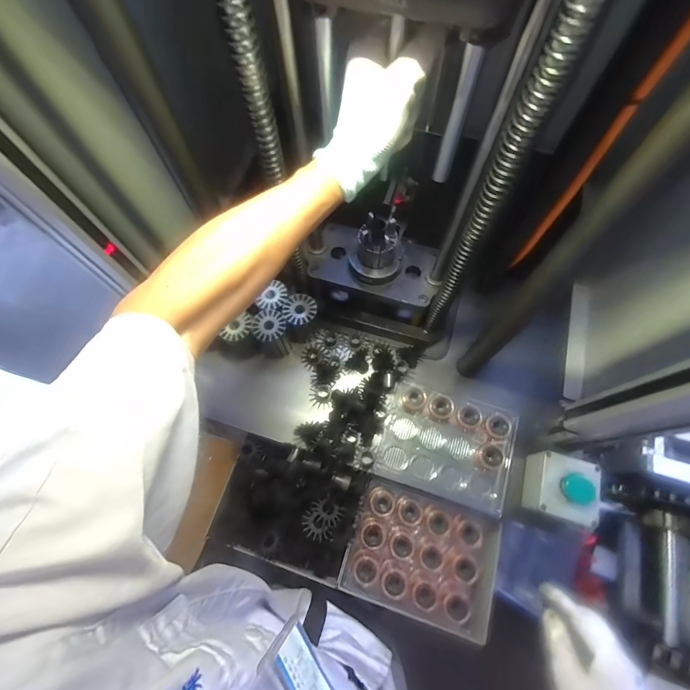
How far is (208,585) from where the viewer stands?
29.1 cm

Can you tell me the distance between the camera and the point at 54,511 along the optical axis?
172mm

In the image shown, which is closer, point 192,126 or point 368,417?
point 368,417

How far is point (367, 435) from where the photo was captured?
553mm

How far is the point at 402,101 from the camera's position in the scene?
0.907ft

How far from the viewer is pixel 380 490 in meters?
0.558

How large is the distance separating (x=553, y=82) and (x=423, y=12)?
96 mm

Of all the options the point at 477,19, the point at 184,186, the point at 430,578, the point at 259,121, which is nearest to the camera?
the point at 477,19

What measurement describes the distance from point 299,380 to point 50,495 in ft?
1.410

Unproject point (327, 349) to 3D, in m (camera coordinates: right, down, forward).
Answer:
(-0.031, 0.007, 0.615)

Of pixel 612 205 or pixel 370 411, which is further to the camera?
pixel 370 411

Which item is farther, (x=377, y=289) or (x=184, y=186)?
(x=377, y=289)

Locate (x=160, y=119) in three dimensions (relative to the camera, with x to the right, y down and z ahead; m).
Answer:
(-0.158, -0.193, 0.305)

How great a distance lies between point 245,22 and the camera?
0.850ft

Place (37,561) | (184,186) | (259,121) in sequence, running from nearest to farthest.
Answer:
1. (37,561)
2. (259,121)
3. (184,186)

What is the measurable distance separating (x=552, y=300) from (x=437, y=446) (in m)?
0.313

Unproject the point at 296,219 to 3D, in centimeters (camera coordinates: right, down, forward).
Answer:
(-4.0, -10.4, 29.4)

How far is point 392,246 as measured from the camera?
48.5cm

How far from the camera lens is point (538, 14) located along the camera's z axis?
0.764ft

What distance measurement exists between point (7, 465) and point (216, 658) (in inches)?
6.16

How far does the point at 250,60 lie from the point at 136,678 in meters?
0.402

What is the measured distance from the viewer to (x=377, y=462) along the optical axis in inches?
21.44

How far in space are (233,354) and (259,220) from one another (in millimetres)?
373
